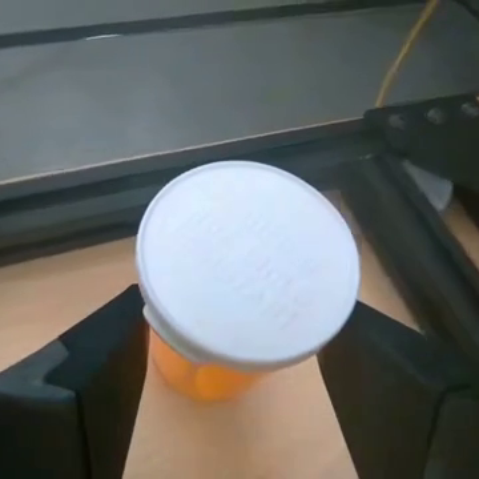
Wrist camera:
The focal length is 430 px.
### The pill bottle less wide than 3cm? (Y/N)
N

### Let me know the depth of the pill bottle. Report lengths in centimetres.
about 8.2cm

